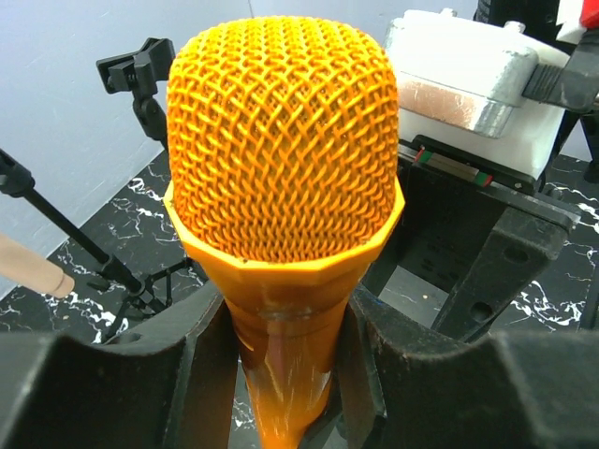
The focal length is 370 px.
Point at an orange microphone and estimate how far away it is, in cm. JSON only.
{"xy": [284, 198], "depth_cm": 6.2}
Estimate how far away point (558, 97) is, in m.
0.09
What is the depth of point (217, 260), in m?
0.07
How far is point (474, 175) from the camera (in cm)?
14.2
